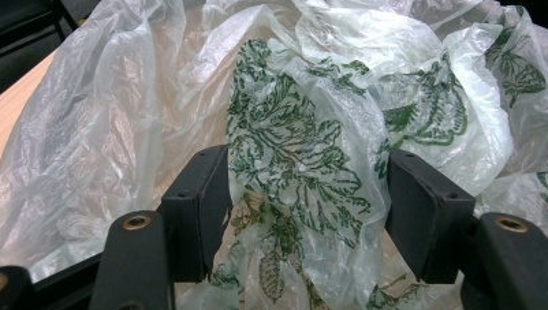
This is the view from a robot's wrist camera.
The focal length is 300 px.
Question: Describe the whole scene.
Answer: Crumpled, translucent plastic with green leafy prints fills most of the view, lying on what looks like a light wooden surface. Two black gripper fingers reach in from the bottom on either side of a bunched-up part of it. A dark piece of furniture is partly visible in the upper left corner.

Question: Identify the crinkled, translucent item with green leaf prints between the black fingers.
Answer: It is a thin plastic bag, like the kind used for produce.

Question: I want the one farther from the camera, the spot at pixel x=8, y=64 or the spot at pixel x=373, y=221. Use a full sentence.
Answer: In this photo, of the spot at pixel x=8, y=64 and the spot at pixel x=373, y=221, the more distant one is the spot at pixel x=8, y=64.

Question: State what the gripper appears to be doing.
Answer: The gripper seems to be picking up or handling a thin plastic bag.

